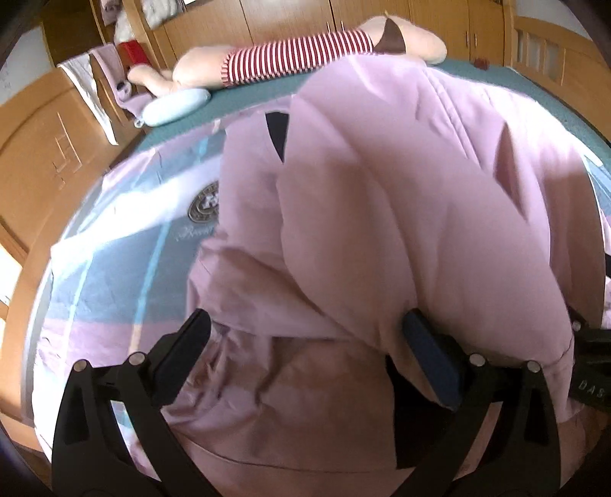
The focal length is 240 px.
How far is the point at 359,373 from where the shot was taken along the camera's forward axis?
4.47 inches

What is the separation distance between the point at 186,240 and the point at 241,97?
0.558 meters

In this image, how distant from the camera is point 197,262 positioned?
0.558 feet

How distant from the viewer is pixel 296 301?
0.131 m

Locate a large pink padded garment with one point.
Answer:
(401,183)

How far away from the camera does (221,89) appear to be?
771 mm

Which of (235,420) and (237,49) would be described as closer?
(235,420)

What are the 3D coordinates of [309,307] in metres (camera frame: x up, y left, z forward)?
(-0.036, -0.002, 0.129)

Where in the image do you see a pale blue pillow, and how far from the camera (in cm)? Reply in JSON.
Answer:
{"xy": [172, 107], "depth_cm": 57.9}

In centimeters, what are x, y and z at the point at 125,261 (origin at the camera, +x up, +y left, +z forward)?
(-2.5, 24.9, 25.6)

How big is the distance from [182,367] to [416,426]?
4.61 inches

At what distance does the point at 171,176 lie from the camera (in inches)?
13.90

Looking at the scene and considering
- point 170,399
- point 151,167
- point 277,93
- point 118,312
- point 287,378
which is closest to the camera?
point 170,399

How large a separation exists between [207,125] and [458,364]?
61.9 centimetres

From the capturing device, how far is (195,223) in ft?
0.869

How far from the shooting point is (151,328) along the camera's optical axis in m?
0.189

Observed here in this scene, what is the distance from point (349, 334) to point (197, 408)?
10.1 cm

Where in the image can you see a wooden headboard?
(49,153)

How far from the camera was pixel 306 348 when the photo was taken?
12.9 centimetres

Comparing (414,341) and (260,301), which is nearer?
(414,341)
